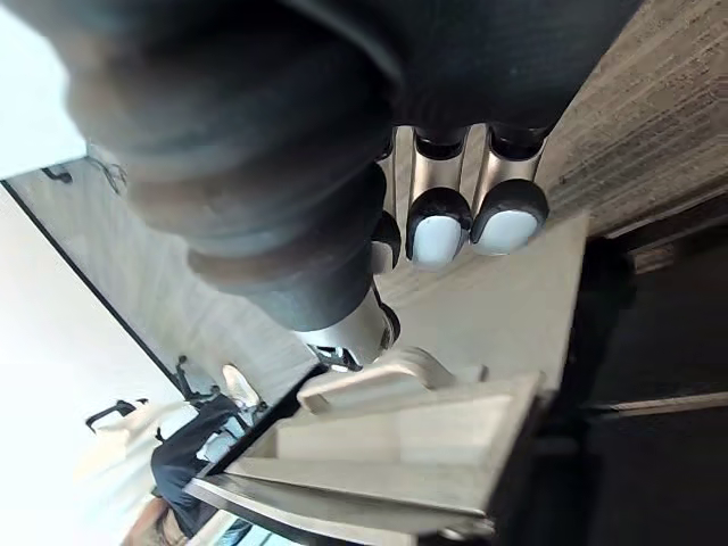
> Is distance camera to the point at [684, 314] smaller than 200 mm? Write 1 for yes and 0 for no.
1
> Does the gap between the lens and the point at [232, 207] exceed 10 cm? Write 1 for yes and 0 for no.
0
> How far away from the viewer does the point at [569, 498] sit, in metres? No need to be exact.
about 0.07 m
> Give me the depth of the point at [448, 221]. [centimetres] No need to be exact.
about 10 cm
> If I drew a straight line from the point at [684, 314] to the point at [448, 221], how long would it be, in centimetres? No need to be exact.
about 8 cm
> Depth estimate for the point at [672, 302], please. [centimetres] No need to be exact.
about 11 cm
